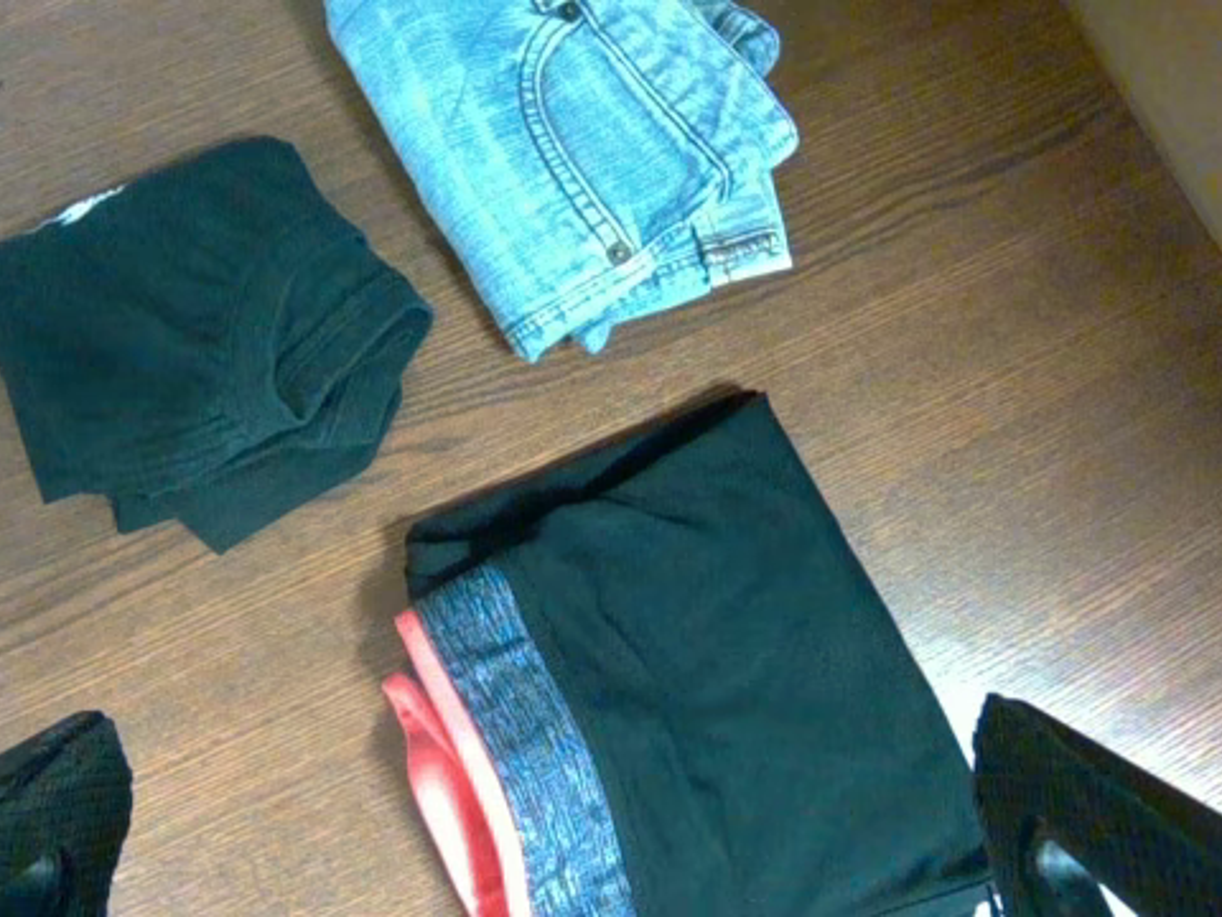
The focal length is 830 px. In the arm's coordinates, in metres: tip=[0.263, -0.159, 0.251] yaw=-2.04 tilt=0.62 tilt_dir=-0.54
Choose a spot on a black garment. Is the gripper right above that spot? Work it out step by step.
Black garment: at (714, 632)
Going straight down, the gripper lands at: (488, 662)
Error right in the picture ≈ 0.092 m
Error up in the picture ≈ 0.011 m
Picture right, in the arm's axes = (cos(yaw), sin(yaw)) = (cos(-2.04), sin(-2.04)) = (-0.452, -0.892)
Picture up, in the arm's axes = (-sin(yaw), cos(yaw)) = (0.892, -0.452)
Move = error right × picture right + error up × picture up = 0.092 × (-0.452, -0.892) + 0.011 × (0.892, -0.452) = (-0.032, -0.087) m
New position = tip + move = (0.263, -0.159) + (-0.032, -0.087) = (0.231, -0.246) m
Distance to move = √((-0.032)² + (-0.087)²) = 0.093 m
Lined up (within 0.02 m)? 0.093 ≥ 0.02, so no
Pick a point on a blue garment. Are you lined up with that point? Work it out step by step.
Blue garment: at (589, 126)
Going straight down, the gripper lands at: (488, 662)
Error right in the picture ≈ 0.040 m
Error up in the picture ≈ 0.222 m
Picture right, in the arm's axes = (cos(yaw), sin(yaw)) = (cos(-2.04), sin(-2.04)) = (-0.452, -0.892)
Picture up, in the arm's axes = (-sin(yaw), cos(yaw)) = (0.892, -0.452)
Move = error right × picture right + error up × picture up = 0.040 × (-0.452, -0.892) + 0.222 × (0.892, -0.452) = (0.180, -0.136) m
New position = tip + move = (0.263, -0.159) + (0.180, -0.136) = (0.443, -0.295) m
Distance to move = √(0.180² + (-0.136)²) = 0.226 m
Lined up (within 0.02 m)? 0.226 ≥ 0.02, so no
